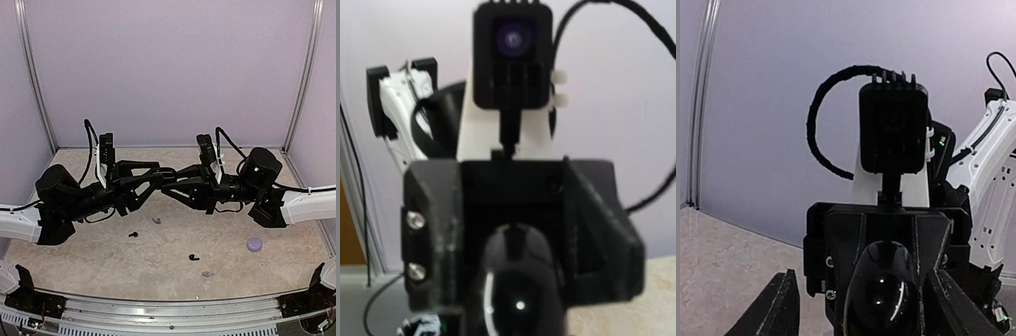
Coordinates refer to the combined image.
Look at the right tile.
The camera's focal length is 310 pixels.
[request] How far is the glossy black charging case @ 880,299 from where the fingertips are?
[reply] The fingertips are 1.3 centimeters from the glossy black charging case @ 880,299.
